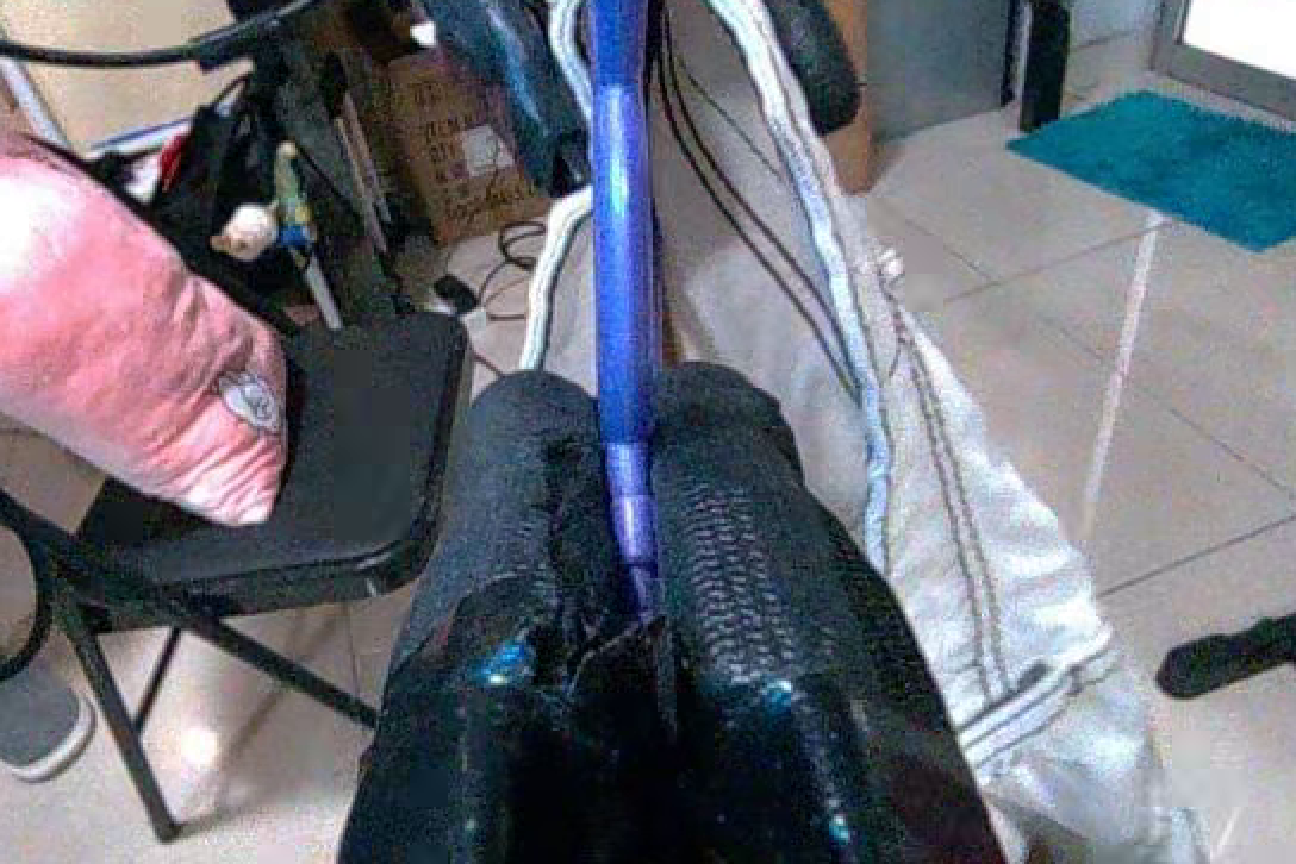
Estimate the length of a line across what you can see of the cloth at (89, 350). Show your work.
Real size ≈ 20.7 cm
Edge pixels: (37, 430), (163, 240)
Size in pixels = √((163 - 37)² + (430 - 240)²) = 228 px
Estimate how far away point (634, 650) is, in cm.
6.5
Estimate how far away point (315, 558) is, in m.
0.852
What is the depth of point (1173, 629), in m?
0.963
